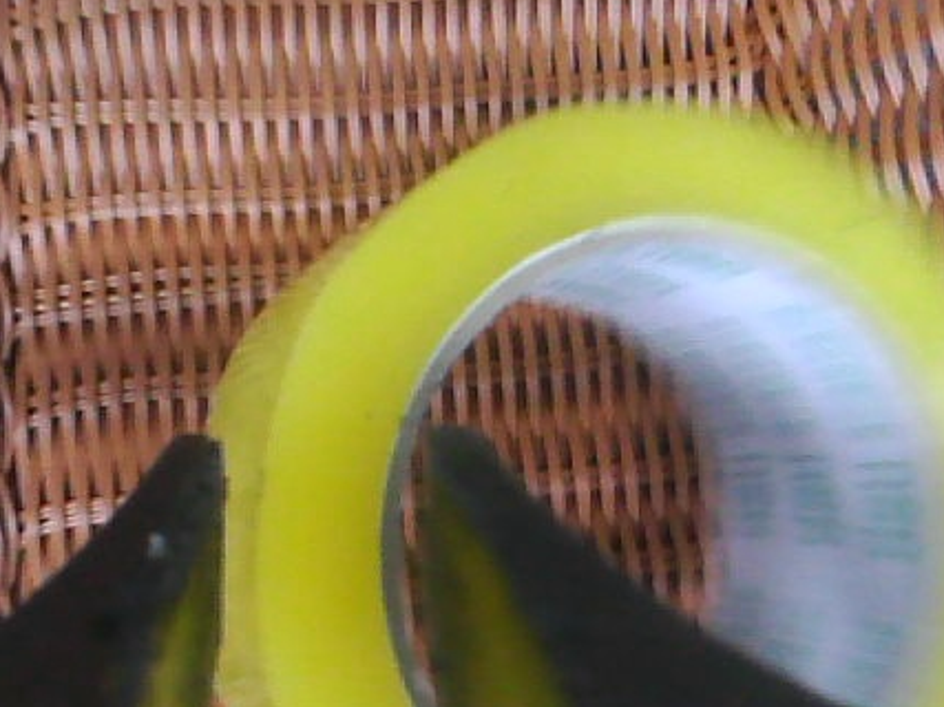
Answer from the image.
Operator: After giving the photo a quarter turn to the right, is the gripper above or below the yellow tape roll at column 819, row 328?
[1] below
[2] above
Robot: 2
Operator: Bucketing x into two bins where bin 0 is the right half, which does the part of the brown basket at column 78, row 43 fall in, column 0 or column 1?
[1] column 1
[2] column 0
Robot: 1
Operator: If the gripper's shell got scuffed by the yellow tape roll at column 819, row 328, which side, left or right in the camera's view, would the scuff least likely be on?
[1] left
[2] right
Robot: 1
